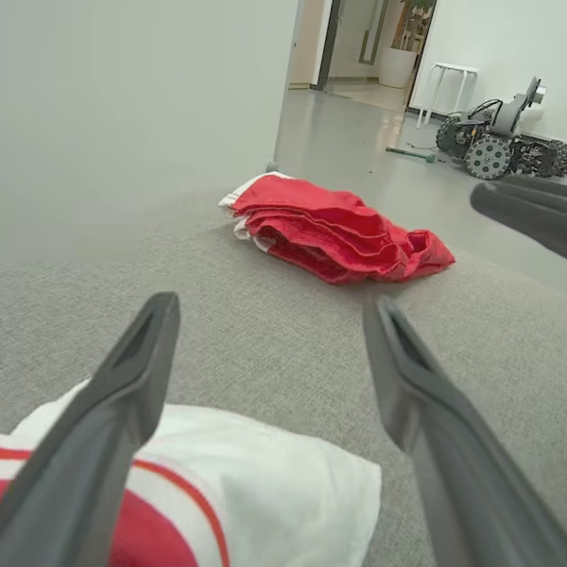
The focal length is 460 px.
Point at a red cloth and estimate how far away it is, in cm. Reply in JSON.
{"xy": [325, 231], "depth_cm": 33.9}
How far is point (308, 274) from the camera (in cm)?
37.3
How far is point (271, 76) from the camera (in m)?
0.98
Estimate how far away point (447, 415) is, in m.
0.07
